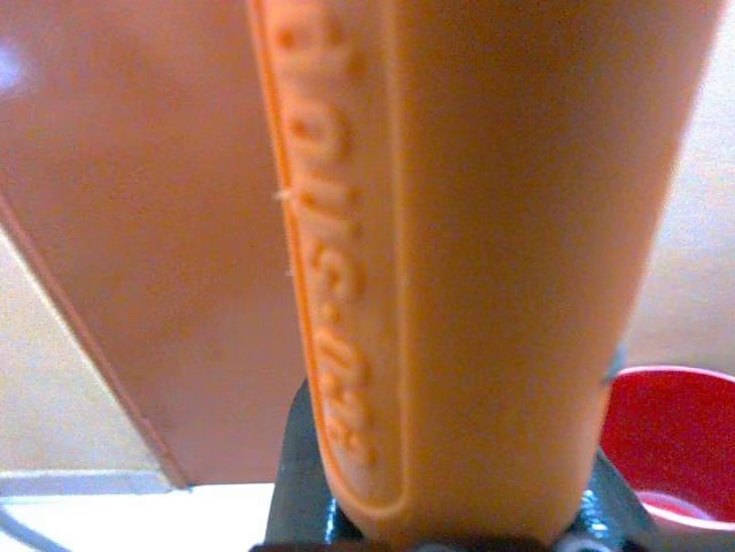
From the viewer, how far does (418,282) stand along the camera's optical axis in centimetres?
5.1

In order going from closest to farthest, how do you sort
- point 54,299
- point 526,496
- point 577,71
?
point 577,71 → point 526,496 → point 54,299

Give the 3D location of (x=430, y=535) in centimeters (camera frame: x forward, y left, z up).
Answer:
(6.6, -0.8, -3.7)

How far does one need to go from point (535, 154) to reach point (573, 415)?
3.3 centimetres

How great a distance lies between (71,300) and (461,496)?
97.8 cm

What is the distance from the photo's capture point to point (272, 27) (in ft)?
0.16

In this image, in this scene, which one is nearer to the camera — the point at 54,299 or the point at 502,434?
the point at 502,434

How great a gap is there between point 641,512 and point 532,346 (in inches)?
1.27

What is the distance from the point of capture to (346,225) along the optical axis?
0.175ft

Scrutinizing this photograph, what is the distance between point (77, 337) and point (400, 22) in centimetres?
103.5

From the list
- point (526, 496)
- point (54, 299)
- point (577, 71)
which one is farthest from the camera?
point (54, 299)

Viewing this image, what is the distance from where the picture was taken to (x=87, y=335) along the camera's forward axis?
888 mm

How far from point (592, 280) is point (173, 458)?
1.19 meters

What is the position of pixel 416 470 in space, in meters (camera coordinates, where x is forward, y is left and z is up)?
(0.062, -0.006, -0.026)

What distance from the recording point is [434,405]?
0.06 metres

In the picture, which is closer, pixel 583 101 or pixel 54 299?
pixel 583 101

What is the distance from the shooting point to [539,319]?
51 mm

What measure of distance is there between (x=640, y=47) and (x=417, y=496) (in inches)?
2.26

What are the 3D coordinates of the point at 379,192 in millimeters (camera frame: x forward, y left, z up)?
(49, -1, 9)

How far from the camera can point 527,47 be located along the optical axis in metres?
0.04

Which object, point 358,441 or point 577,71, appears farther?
point 358,441

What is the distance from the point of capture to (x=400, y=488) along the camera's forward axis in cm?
6.4

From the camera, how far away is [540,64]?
1.59 inches
